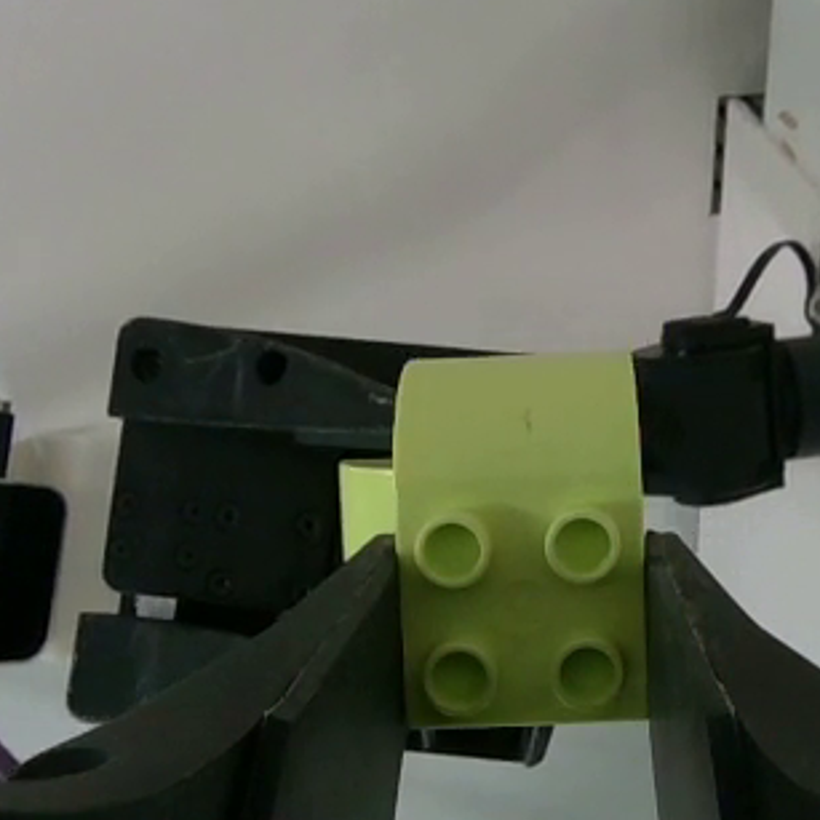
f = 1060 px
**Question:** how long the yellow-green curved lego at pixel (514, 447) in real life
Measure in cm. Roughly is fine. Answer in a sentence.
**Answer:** It comes to about 5 cm.

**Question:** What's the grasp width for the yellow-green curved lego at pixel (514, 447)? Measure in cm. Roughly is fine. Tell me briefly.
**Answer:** The yellow-green curved lego at pixel (514, 447): about 3 cm.

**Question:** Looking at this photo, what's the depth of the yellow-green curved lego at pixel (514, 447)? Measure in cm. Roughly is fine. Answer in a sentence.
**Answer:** Its depth is about 14 cm.

